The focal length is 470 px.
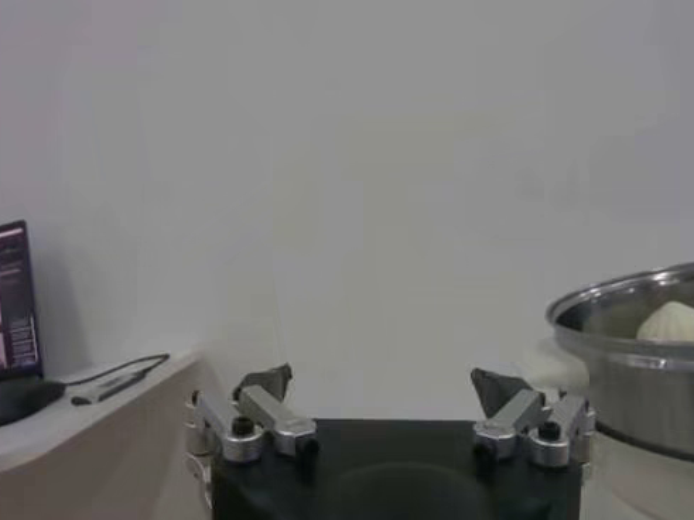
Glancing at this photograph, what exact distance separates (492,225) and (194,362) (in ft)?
1.671

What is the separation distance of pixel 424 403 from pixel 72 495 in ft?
2.033

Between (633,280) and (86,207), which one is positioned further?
(86,207)

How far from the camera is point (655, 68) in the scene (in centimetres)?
60.7

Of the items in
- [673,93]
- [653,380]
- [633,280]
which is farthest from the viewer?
[673,93]

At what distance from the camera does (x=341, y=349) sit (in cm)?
71.2

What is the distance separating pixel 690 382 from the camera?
264 millimetres

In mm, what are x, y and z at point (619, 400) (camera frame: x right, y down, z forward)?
(186, 96, 307)

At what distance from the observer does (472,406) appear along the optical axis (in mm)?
684

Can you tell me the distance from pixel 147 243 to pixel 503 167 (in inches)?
22.11

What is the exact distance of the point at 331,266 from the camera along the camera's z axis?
0.706 meters

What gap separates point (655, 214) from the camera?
2.031 ft

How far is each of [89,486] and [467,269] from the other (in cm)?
72.2

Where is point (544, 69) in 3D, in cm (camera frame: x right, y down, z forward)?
(27.6, -26.4, 63.5)

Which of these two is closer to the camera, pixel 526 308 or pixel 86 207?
pixel 526 308

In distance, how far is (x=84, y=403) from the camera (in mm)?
523

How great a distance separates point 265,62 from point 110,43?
26.1 centimetres

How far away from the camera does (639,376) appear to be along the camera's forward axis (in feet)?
0.948

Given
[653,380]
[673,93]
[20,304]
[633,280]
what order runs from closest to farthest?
[653,380]
[633,280]
[673,93]
[20,304]

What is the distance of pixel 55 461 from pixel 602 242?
3.089 feet

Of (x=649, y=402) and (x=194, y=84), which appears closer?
(x=649, y=402)

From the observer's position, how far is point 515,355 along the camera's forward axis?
66.8cm

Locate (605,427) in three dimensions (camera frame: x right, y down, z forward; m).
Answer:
(0.187, 0.121, 0.326)
